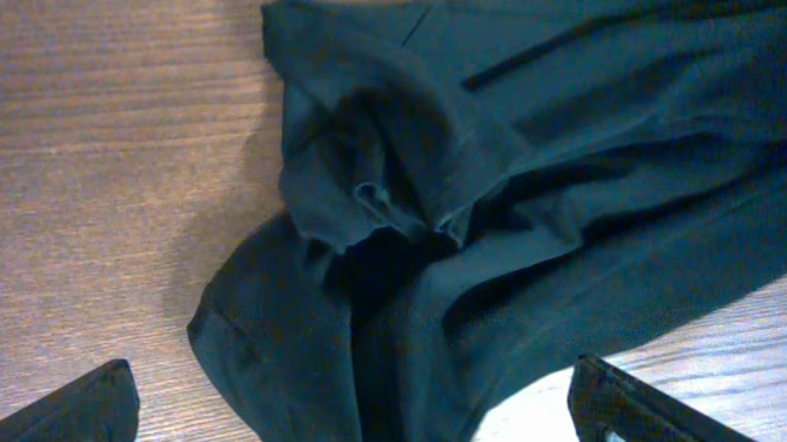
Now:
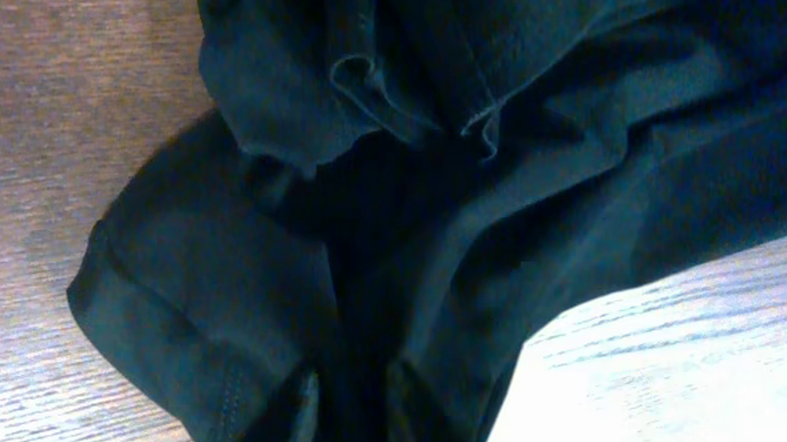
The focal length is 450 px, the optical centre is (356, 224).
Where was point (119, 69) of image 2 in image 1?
[226, 195]
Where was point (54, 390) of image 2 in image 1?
[170, 411]
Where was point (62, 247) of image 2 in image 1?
[184, 307]
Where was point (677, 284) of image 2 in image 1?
[662, 343]
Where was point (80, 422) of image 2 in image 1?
[185, 437]
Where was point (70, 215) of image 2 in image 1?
[191, 287]
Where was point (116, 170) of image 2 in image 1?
[220, 257]
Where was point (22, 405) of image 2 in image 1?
[149, 421]
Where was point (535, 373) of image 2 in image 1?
[539, 420]
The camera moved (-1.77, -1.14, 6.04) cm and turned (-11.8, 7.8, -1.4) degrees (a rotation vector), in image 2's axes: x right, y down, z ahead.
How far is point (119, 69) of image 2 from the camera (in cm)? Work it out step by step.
In image 1: (226, 195)
Lens distortion: small
Without the rotation = (226, 195) rotated by (11.8, -7.8, 1.4) degrees = (152, 91)
Disparity in x = 152 - 119 = 33 px
Pixels from centre = 152 - 356 = -204 px
Depth = (focal length * move right - pixels from centre * move ahead) / disparity = (450 * (-1.77) - (-204) * 6.04) / 33 = (-796.5 - (-1232.16)) / 33 = 435.66 / 33 = 13.2 cm
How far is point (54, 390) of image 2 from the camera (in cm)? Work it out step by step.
In image 1: (170, 411)
Lens distortion: small
Without the rotation = (170, 411) rotated by (11.8, -7.8, 1.4) degrees = (104, 313)
Disparity in y = 313 - 390 = -77 px
Pixels from centre = 313 - 224 = 89 px
Depth = (focal length * move down - pixels from centre * move ahead) / disparity = (450 * (-1.14) - 89 * 6.04) / (-77) = (-513 - 537.56) / (-77) = -1050.56 / (-77) = 13.6 cm
